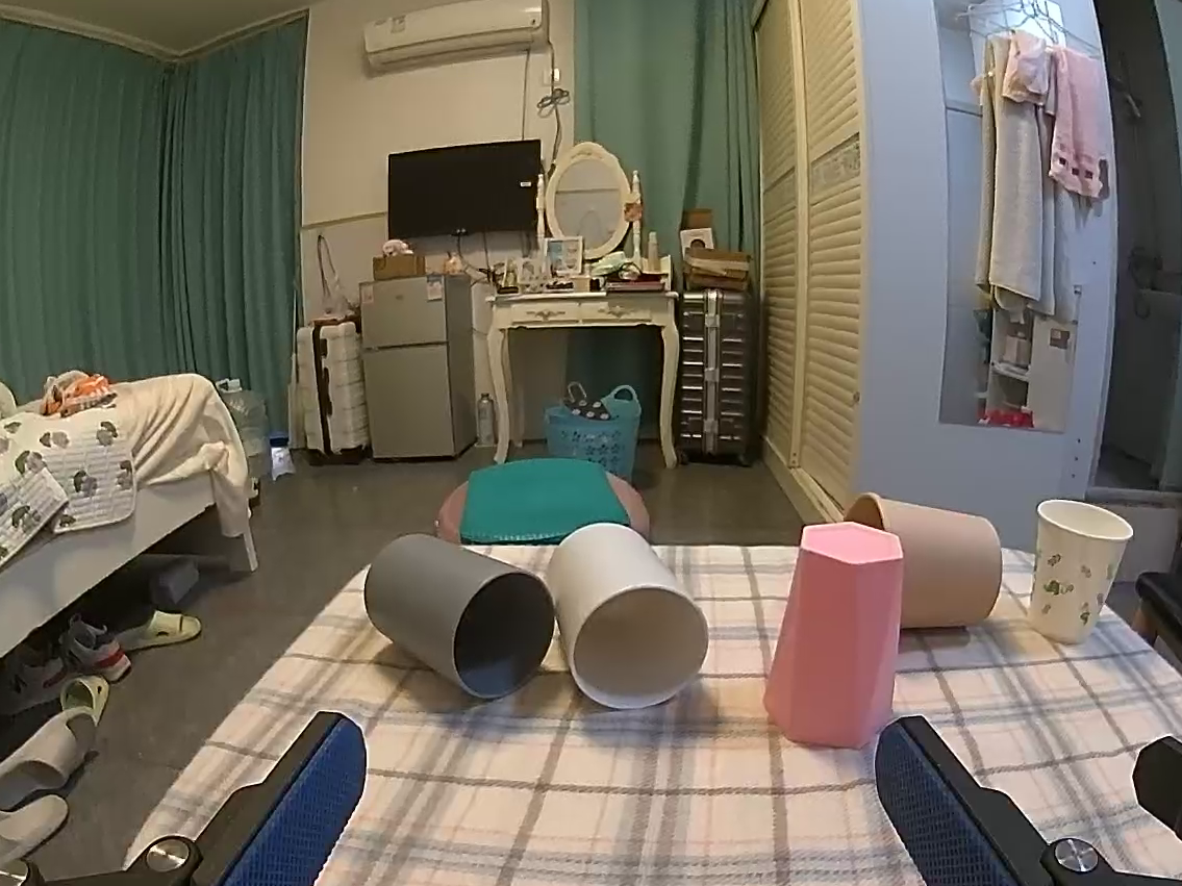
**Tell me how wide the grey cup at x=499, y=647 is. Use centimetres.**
6.3 centimetres.

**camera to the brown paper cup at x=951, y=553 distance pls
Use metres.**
0.347 metres.

